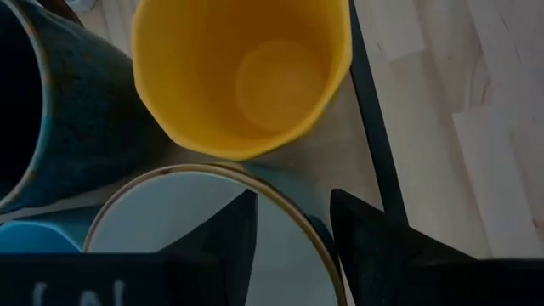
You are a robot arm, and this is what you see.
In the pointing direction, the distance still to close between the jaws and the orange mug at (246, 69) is 11 centimetres.
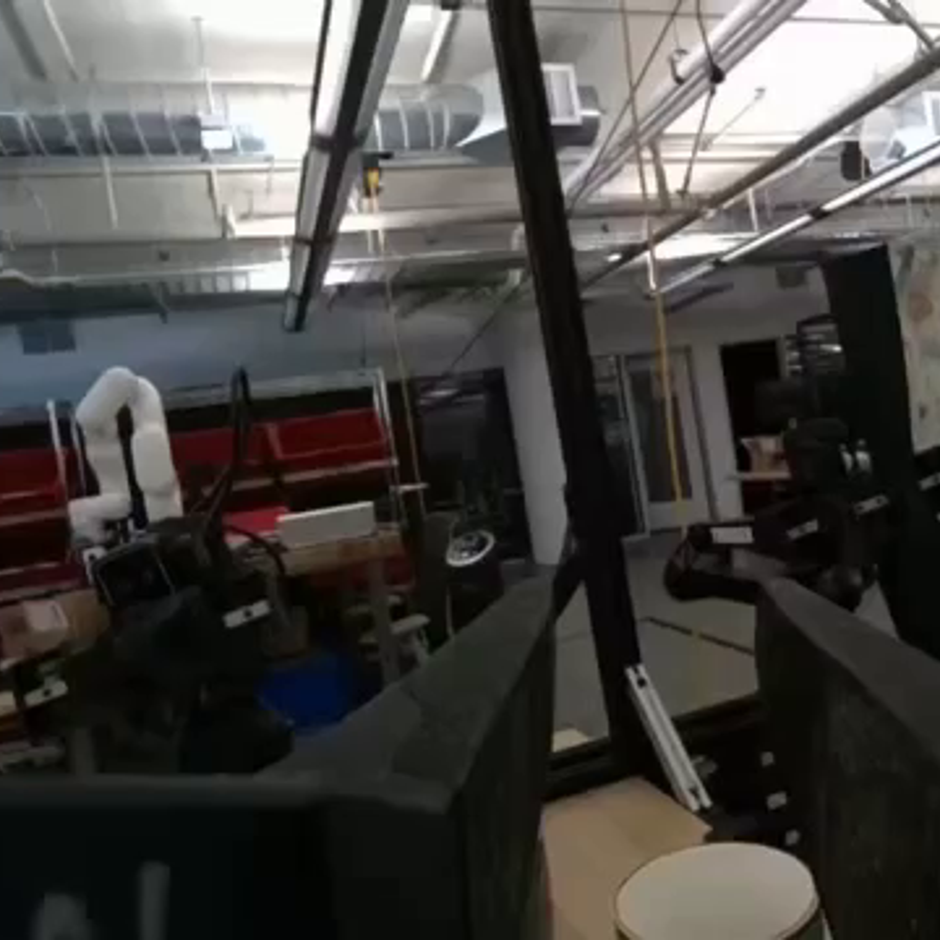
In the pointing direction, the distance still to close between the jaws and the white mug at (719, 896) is 20 centimetres.
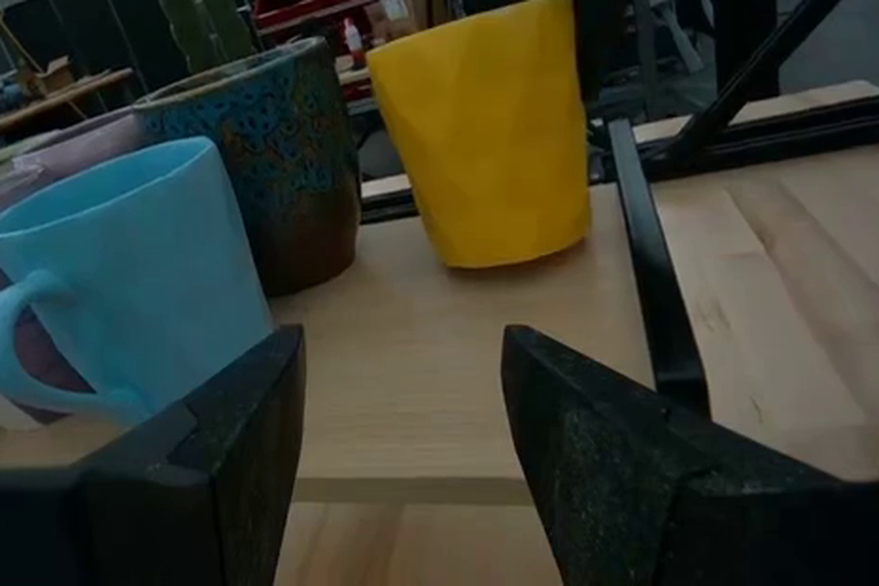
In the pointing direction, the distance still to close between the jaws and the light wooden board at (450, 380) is 9 centimetres.
